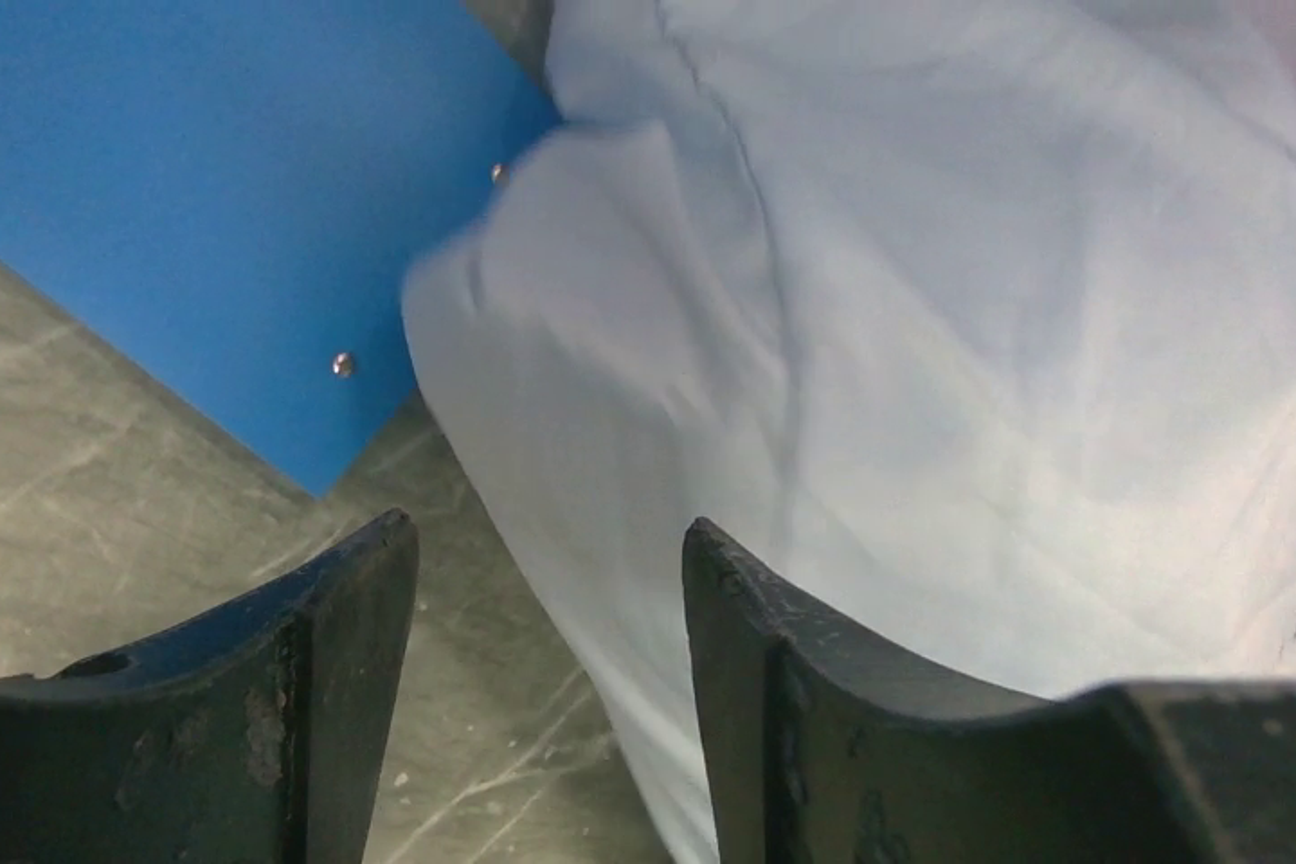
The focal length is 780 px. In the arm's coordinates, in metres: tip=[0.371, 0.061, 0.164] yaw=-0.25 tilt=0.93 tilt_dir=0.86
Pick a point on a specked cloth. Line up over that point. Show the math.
Specked cloth: at (881, 305)
Going straight down, the gripper lands at: (360, 455)
Gap right in the picture ≈ 0.083 m
Gap up in the picture ≈ 0.045 m
Picture right, in the arm's axes = (cos(yaw), sin(yaw)) = (cos(-0.25), sin(-0.25)) = (0.969, -0.247)
Picture up, in the arm's axes = (-sin(yaw), cos(yaw)) = (0.247, 0.969)
Move = gap right * picture right + gap up * picture up = 0.083 * (0.969, -0.247) + 0.045 * (0.247, 0.969) = (0.092, 0.023) m
New position = tip + move = (0.371, 0.061) + (0.092, 0.023) = (0.463, 0.084) m
Length of the move = sqrt(0.092^2 + 0.023^2) = 0.095 m
Lined up to begin with (within 0.02 m)? 0.095 >= 0.02, so no
